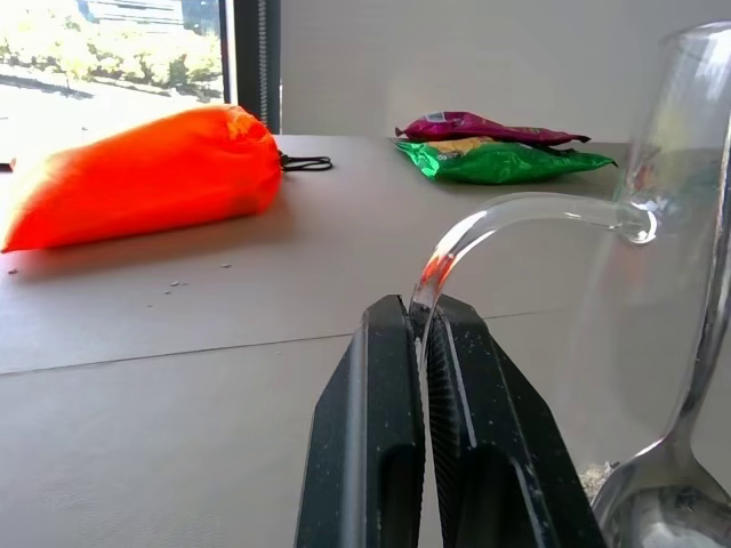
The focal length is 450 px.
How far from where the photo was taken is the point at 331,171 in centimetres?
41.8

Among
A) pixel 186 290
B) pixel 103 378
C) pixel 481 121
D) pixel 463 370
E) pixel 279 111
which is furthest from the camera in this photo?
pixel 279 111

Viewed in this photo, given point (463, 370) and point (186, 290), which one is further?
point (186, 290)

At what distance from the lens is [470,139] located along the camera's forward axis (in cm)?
45.7

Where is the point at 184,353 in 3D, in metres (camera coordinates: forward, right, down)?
(0.179, -0.072, 0.031)

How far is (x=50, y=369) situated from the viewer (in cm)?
16.2

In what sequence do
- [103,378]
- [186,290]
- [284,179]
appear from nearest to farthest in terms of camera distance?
[103,378], [186,290], [284,179]

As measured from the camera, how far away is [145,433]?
14.3cm

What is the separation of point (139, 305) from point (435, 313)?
0.548 ft

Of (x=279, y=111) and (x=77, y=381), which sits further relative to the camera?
(x=279, y=111)

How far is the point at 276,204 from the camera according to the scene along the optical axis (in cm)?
32.7

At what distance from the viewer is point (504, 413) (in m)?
0.063

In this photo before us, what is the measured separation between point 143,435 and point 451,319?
114 mm

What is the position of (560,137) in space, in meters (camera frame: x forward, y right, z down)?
(0.475, 0.206, -0.145)

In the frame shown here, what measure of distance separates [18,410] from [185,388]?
50mm

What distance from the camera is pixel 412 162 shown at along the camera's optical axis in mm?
477

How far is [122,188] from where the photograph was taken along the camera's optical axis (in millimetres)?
242

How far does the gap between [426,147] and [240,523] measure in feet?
1.303

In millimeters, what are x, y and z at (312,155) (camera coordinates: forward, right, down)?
(461, -54, -121)

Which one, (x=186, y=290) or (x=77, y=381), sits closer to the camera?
(x=77, y=381)

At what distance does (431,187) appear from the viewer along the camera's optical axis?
40.3 cm

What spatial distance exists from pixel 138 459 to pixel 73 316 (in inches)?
3.50

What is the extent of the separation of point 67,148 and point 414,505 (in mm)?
273
